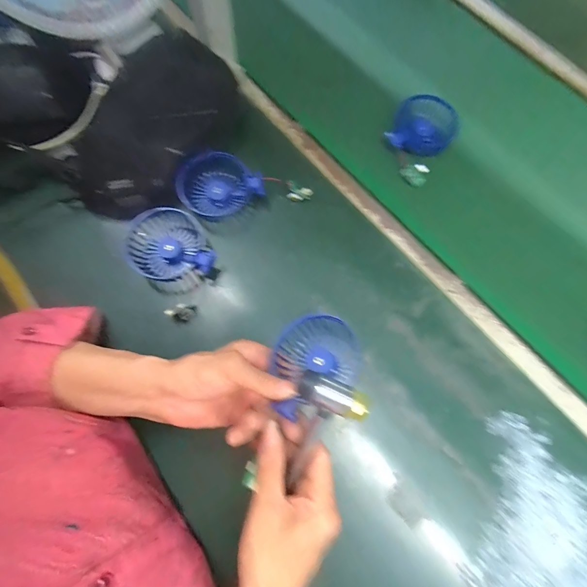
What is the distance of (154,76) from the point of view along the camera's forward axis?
0.399 meters

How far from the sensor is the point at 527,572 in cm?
31.2

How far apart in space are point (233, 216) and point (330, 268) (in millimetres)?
145

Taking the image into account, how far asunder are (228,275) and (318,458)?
9.59 inches

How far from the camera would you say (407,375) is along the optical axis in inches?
14.54

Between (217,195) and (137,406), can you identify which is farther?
(217,195)

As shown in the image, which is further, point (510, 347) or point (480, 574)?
point (510, 347)

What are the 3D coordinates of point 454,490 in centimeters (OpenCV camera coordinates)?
(17.3, 21.2, 33.6)

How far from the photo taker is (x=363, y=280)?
40.1 cm

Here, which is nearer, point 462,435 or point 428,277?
point 462,435

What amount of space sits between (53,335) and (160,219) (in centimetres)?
17.4

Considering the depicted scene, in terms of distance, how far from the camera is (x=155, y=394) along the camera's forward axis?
26.6 centimetres

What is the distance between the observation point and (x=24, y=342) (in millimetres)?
286

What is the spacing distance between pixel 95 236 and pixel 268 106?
309 millimetres

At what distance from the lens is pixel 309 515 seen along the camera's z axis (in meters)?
0.224

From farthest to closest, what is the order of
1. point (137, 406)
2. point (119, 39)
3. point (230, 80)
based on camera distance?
point (230, 80) > point (119, 39) > point (137, 406)

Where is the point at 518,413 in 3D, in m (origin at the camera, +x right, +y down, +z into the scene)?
(0.259, 0.138, 0.357)

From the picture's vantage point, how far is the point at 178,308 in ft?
1.206

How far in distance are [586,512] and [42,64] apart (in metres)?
0.867

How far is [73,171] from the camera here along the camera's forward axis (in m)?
0.406

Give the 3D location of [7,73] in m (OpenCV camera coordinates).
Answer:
(-0.367, -0.282, 0.400)

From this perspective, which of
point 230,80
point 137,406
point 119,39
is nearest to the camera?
point 137,406

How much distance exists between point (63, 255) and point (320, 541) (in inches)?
18.57
